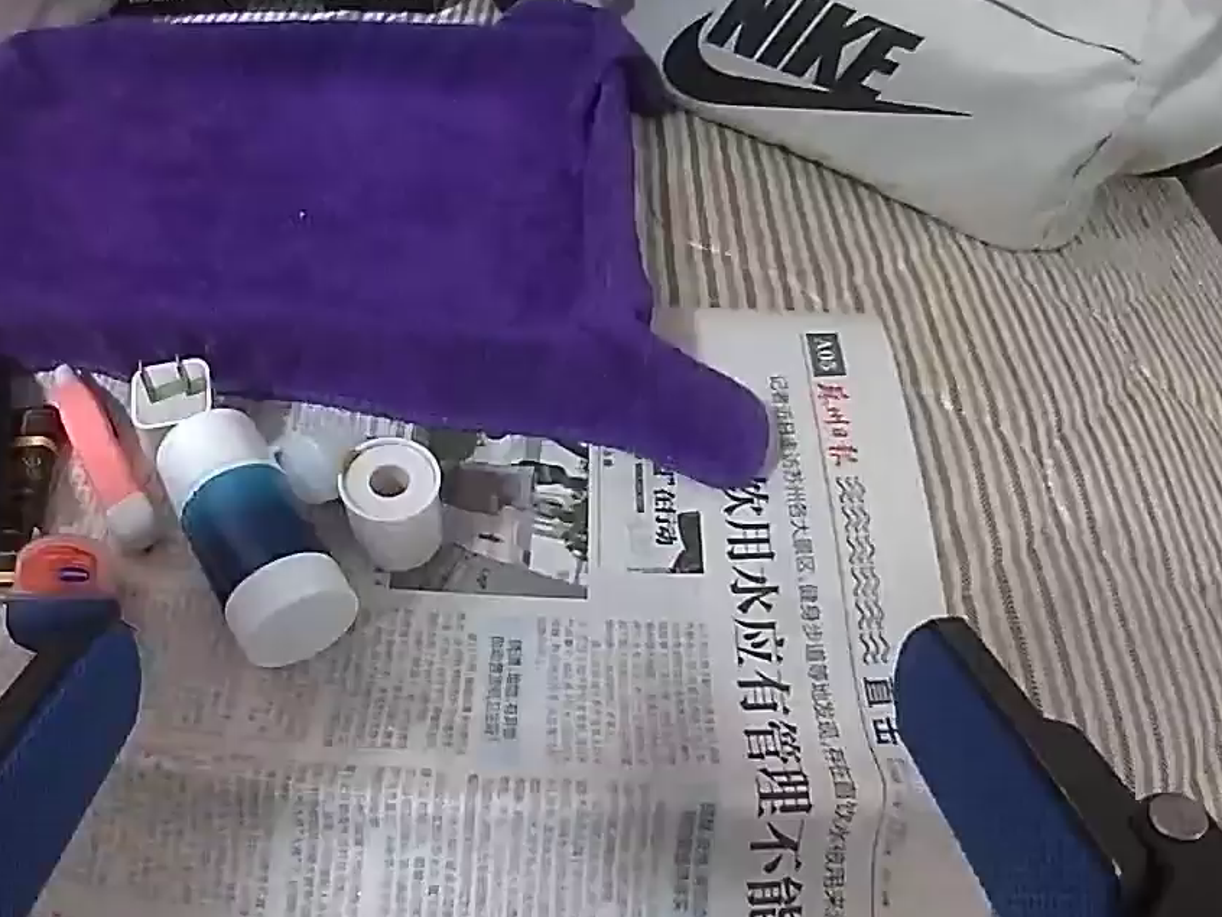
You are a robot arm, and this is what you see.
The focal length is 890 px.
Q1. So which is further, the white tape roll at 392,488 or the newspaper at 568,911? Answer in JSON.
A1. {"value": "white tape roll"}

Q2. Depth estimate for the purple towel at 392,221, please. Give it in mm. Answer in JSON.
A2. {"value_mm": 366}

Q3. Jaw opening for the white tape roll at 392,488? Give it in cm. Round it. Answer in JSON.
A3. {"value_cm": 3}

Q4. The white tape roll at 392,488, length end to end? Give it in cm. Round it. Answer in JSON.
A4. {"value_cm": 4}

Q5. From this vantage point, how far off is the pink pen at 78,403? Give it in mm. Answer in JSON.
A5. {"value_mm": 290}

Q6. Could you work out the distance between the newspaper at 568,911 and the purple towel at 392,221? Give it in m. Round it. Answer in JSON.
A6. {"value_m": 0.27}

